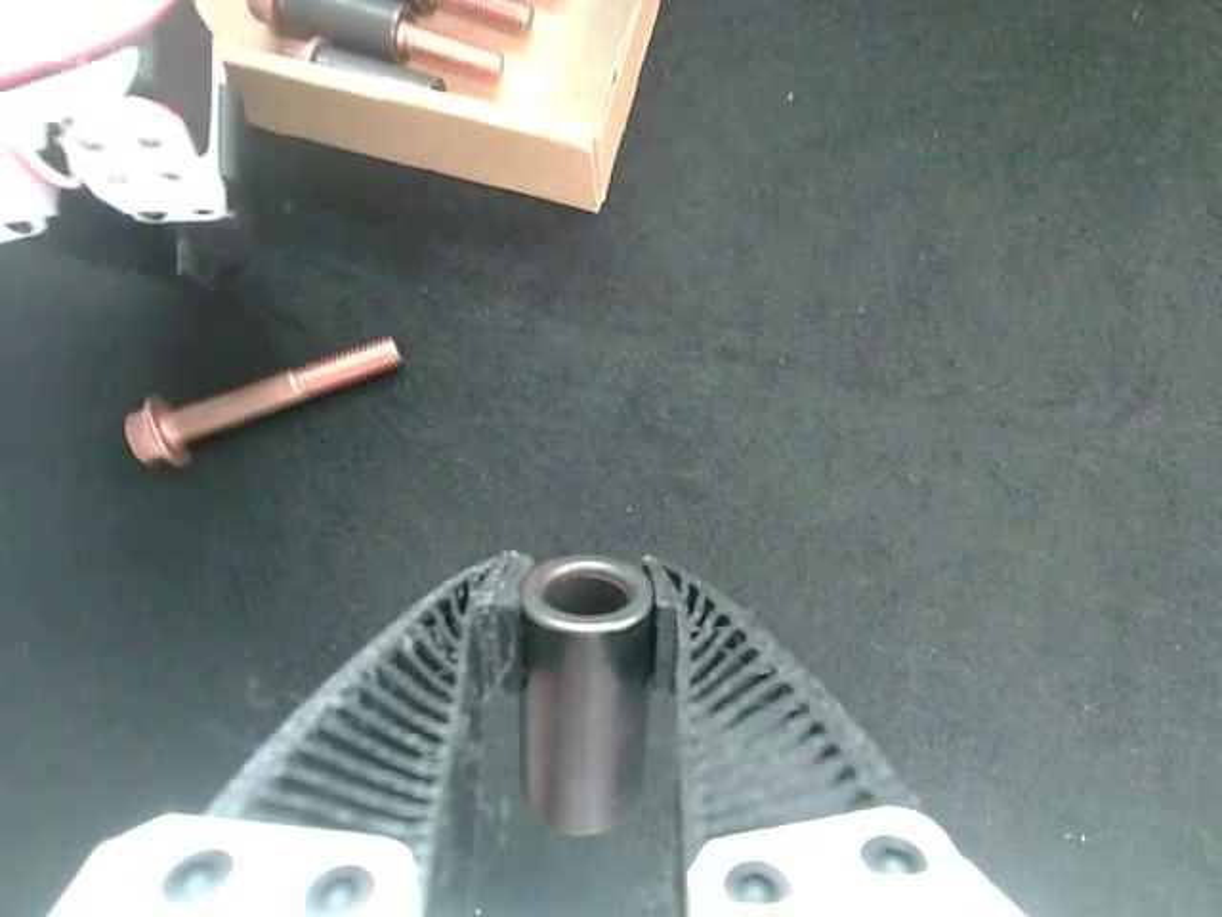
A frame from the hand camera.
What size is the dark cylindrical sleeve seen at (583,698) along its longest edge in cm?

Approx. 4.3 cm.

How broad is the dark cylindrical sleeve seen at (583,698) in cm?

Approx. 1.8 cm.

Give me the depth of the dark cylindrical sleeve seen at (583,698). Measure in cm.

Approx. 12.0 cm.

